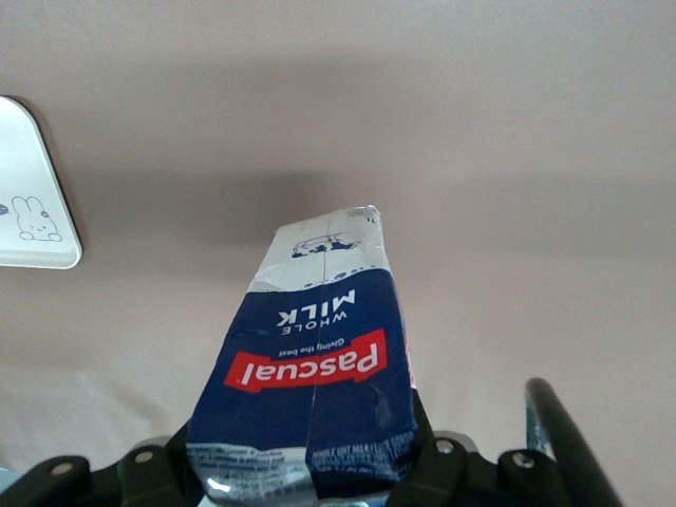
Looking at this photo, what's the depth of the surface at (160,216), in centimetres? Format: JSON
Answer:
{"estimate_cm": 49.5}
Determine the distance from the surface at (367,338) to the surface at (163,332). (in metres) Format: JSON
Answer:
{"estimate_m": 0.534}
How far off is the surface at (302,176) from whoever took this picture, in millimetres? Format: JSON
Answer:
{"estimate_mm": 449}
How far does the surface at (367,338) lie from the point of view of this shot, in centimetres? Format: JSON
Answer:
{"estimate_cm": 14.0}
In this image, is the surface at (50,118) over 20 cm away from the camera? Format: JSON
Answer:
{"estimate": true}
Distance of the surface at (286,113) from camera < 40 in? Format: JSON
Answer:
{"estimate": true}
